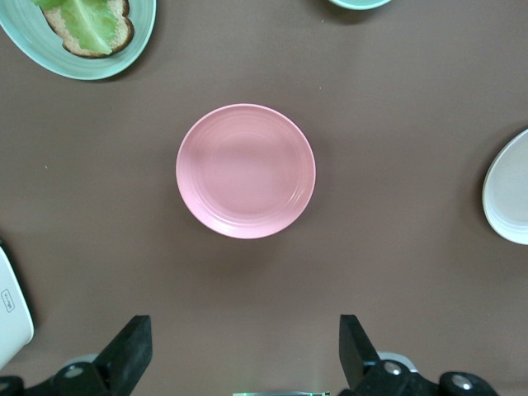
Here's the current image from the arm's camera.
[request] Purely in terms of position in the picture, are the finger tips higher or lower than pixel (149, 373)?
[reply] higher
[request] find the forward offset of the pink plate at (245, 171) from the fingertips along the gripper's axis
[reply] 0.319 m
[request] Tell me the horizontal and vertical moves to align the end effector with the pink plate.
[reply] 0.022 m to the left, 0.080 m up
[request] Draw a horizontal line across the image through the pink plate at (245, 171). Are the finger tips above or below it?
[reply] below
